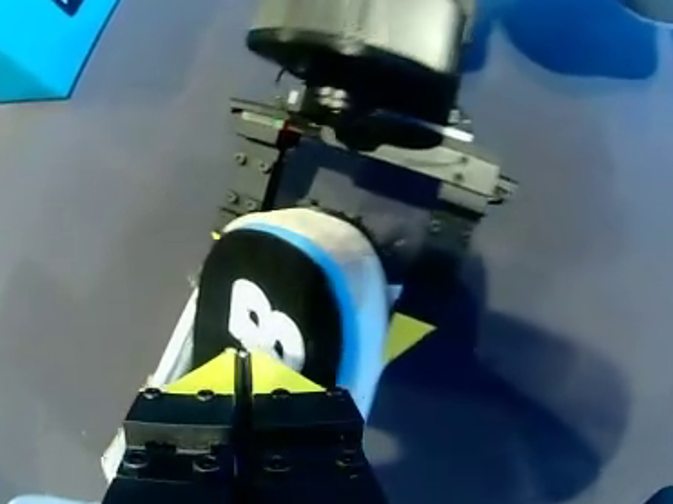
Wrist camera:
> Measure the point at (441, 477) to the point at (29, 463), straight line. Answer in centimetres. No need to be exact.
About 34 cm.
> From this vantage point, how far off is the point at (523, 6), in centimetres? No need to be exact.
About 24 cm.
> What's the z-distance of the point at (29, 463) from the camera, in centimetres? No need to be exact.
About 23 cm.
> how much deeper in the frame is the point at (441, 477) than the point at (283, 46)
Answer in centimetres. No need to be exact.
About 11 cm.
> Please verify whether the lens is less than 30 cm from the point at (247, 247). Reply YES or NO.
YES.
> Check whether the distance from the camera to the point at (303, 64) is below 13 cm. Reply YES or NO.
YES.
